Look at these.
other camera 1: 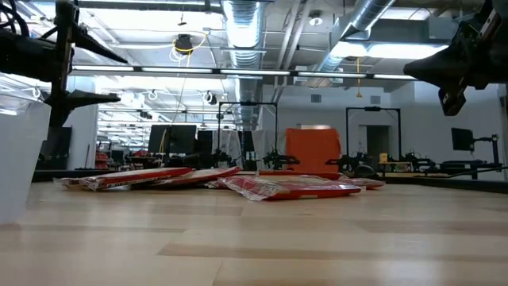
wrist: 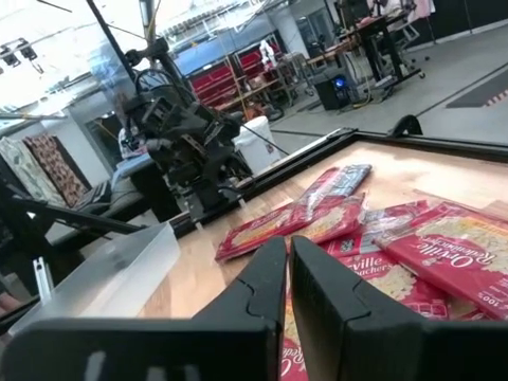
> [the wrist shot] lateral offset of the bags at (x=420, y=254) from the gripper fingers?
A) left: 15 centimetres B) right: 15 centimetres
B
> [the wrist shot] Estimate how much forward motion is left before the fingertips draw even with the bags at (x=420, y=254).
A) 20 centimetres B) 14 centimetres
A
